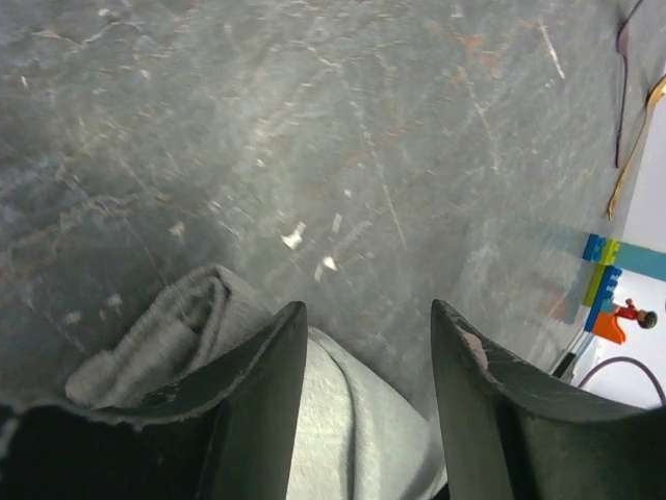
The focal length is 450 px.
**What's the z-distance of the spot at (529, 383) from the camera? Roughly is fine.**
8 centimetres

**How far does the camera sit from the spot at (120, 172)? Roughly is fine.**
12 centimetres

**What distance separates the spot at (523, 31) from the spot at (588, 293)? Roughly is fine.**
44 centimetres

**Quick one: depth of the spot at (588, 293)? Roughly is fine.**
58 centimetres

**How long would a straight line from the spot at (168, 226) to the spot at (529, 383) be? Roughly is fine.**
11 centimetres

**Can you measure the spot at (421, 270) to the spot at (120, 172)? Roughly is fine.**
17 centimetres

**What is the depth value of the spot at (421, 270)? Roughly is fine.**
25 centimetres

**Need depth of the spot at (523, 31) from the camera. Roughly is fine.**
25 centimetres

